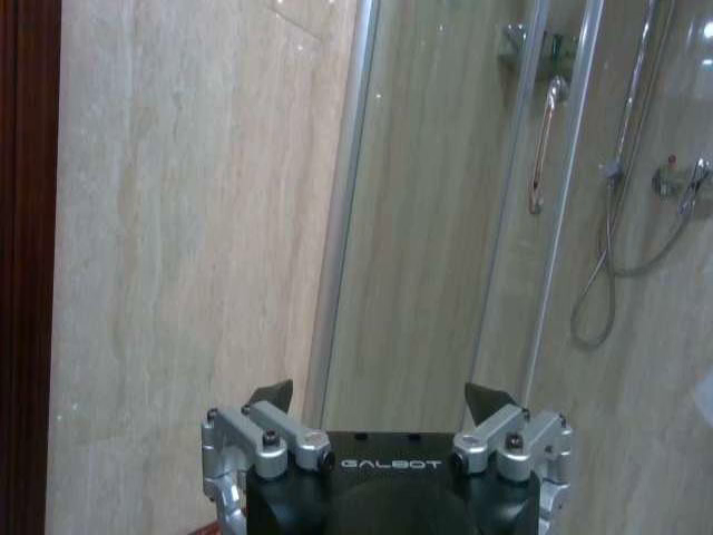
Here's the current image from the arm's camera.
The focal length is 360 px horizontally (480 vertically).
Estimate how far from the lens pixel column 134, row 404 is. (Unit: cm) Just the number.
60.0
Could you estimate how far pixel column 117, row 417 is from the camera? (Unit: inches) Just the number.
23.1
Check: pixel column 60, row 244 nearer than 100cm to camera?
Yep.
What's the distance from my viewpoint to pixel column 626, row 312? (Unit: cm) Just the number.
109.9
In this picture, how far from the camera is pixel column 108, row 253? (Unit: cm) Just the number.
53.7
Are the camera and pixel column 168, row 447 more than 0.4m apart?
Yep.
